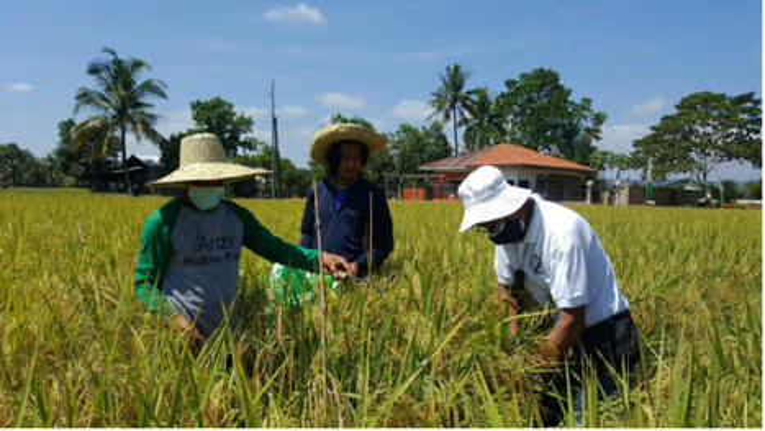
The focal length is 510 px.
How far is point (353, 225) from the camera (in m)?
3.017
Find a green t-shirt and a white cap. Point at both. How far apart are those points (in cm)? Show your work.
Green t-shirt: pixel (203, 259), depth ≈ 204.8 cm
White cap: pixel (488, 197), depth ≈ 191.9 cm
Difference in the image plane ≈ 115.3 cm
Depth difference = 204.8 - 191.9 = 12.9 cm
Distance = √(difference in the image plane² + depth difference²) = √(115.3² + 12.9²) = 116.0 cm
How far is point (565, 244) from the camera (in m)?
1.856
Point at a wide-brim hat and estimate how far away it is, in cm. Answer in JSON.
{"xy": [205, 164], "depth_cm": 203.1}
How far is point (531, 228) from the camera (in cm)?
198.7
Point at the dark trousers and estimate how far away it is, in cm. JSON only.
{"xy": [592, 359], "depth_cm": 203.2}
